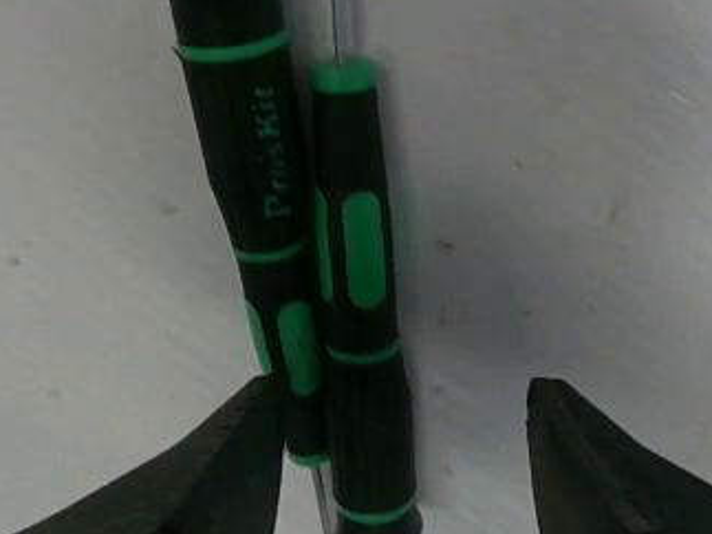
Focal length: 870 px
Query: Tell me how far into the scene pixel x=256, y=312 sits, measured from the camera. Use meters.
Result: 0.151 meters
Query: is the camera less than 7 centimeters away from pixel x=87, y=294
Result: no
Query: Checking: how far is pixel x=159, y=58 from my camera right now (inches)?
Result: 5.7 inches
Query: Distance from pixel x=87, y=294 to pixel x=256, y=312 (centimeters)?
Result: 4.1 centimeters
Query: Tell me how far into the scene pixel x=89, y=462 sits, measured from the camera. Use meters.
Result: 0.196 meters
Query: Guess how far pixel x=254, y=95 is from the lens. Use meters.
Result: 0.128 meters
